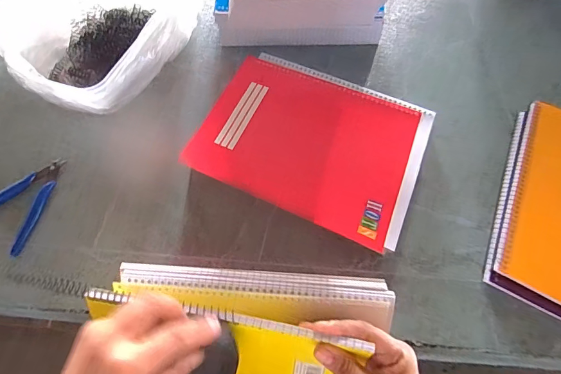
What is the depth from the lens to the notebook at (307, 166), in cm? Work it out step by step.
Edges: (217, 99), (414, 189)
Physical size across the line of sight ≈ 26.7 cm
Size in the image = √((414 - 217)² + (189 - 99)²) = 217 px
Focal length ≈ 370 px
Depth = focal length × physical size / size in the image = 370 × 26.7 / 217 = 45.5 cm
